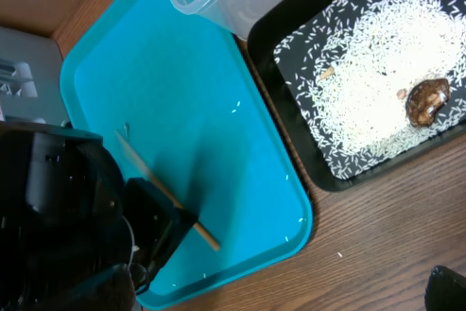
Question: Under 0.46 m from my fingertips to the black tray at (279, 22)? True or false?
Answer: true

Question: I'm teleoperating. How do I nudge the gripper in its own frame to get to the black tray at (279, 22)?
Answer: left: 0.001 m, up: 0.078 m, forward: 0.273 m

